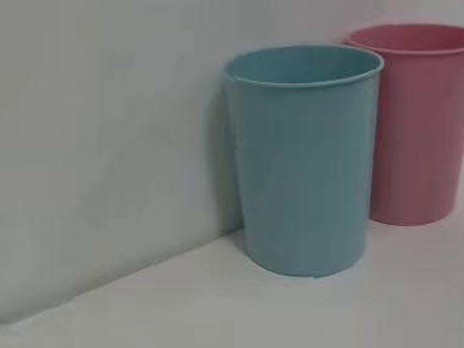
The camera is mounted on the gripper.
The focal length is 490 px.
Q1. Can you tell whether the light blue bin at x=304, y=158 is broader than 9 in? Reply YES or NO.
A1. NO

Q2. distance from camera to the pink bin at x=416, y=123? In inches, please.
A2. I'd say 22.4 in.

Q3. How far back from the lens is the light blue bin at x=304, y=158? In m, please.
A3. Its depth is about 0.483 m.

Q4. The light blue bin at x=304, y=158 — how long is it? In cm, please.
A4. around 26.9 cm

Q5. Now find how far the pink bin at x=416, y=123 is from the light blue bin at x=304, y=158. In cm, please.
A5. They're about 16.6 cm apart.

